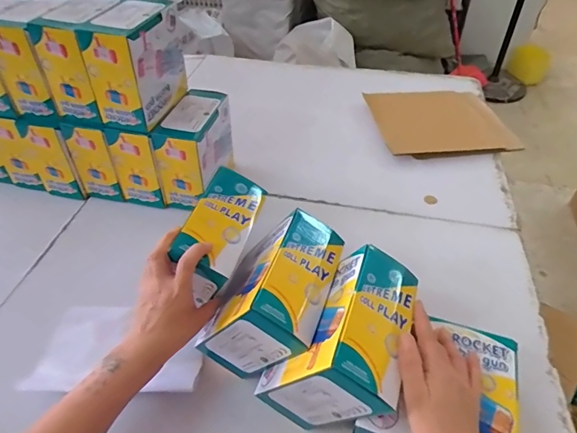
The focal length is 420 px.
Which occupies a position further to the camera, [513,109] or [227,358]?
[513,109]

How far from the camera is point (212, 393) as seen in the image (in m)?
0.55

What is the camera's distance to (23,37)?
62.0cm

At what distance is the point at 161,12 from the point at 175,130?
0.608 feet

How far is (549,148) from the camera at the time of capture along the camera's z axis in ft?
7.13

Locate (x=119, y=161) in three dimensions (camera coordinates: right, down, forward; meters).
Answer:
(-0.296, -0.097, 0.735)

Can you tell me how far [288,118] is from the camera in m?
0.98

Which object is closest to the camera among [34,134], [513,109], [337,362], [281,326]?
[337,362]

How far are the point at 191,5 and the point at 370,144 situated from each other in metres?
2.06

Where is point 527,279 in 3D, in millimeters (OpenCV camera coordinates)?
(378, 99, 674)

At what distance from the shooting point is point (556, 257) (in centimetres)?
166.7

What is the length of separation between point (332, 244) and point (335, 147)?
0.46 meters

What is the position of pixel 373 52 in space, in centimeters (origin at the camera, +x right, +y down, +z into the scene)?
(44.7, -85.9, 217.3)

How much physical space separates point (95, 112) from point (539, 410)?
77.0 cm

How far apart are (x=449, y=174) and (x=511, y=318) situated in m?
0.34

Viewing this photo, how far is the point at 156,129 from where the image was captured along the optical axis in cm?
70.1

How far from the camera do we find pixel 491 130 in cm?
107.3

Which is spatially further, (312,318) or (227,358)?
(227,358)

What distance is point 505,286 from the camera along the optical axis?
671 millimetres

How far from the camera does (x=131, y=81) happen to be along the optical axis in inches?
24.64

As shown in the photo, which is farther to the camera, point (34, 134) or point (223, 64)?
point (223, 64)

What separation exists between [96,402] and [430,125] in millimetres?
940

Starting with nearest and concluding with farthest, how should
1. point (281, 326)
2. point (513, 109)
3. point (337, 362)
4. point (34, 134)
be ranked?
1. point (337, 362)
2. point (281, 326)
3. point (34, 134)
4. point (513, 109)
